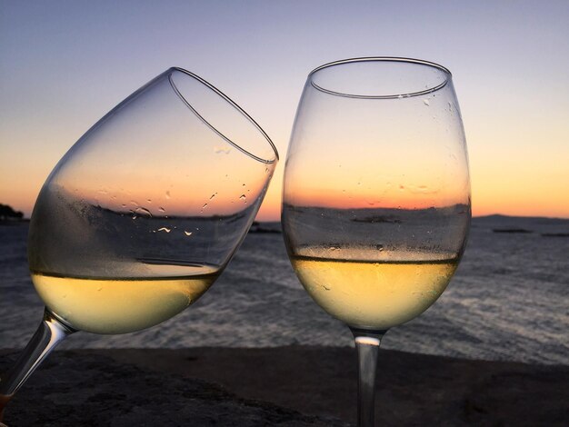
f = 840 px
### How long would the wine glass bowl at 146,208 be if I held it up to a ruler? No need to be exact.
0.12 m

### How long would the wine glass rim at 383,60 be if I held it up to a ruler? No need to be exact.
0.06 m

### Edge to edge, how wide is the wine glass bowl at 146,208? No need to be exact.
0.08 m

